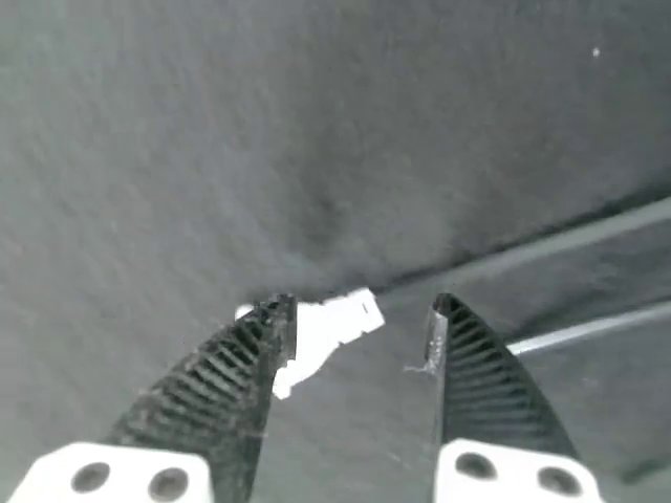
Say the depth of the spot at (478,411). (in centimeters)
8.7 cm.

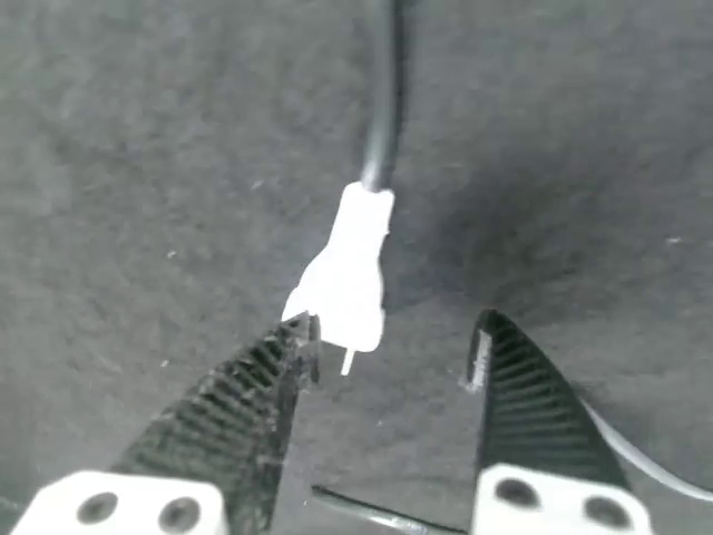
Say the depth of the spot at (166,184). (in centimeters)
11.8 cm.

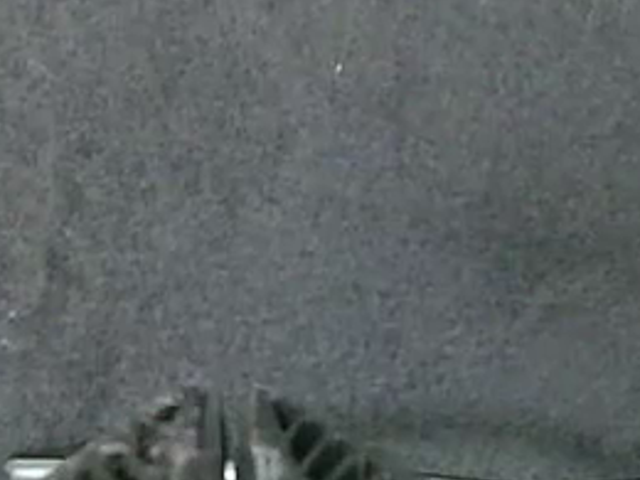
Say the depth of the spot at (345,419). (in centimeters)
19.0 cm.

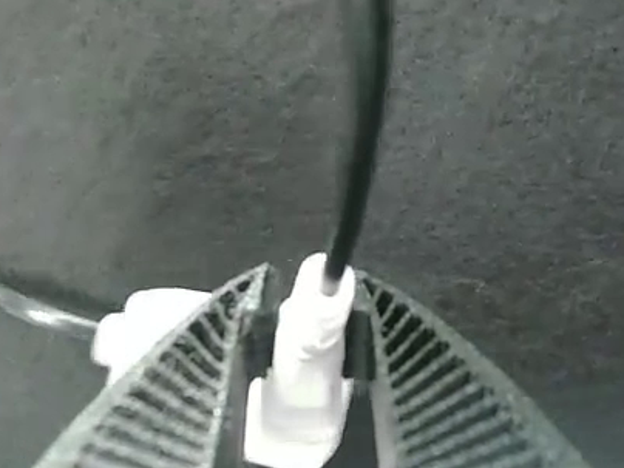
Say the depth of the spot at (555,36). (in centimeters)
14.2 cm.

